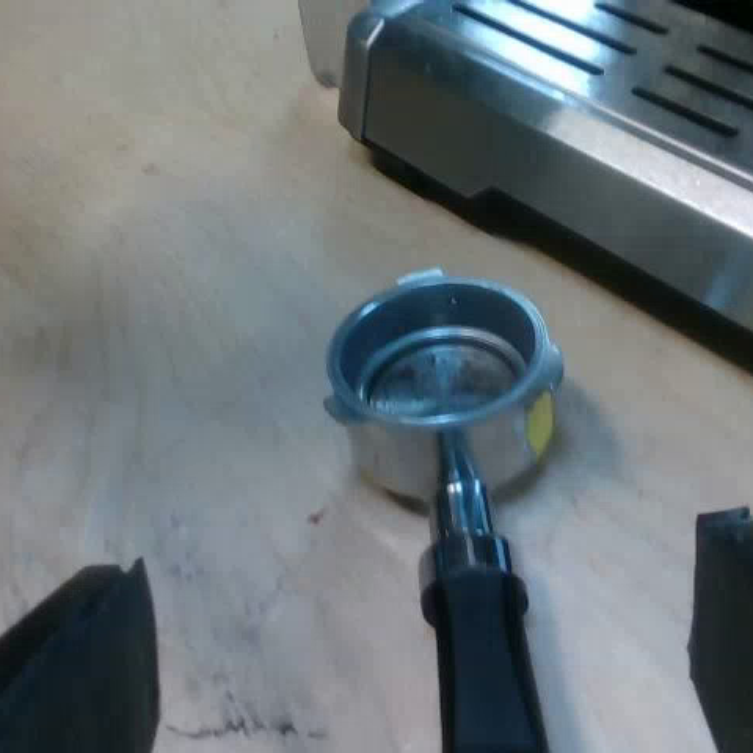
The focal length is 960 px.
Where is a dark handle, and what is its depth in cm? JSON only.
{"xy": [474, 607], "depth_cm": 22.0}
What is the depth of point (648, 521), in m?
0.260
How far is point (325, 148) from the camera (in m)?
0.388
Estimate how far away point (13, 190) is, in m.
0.389
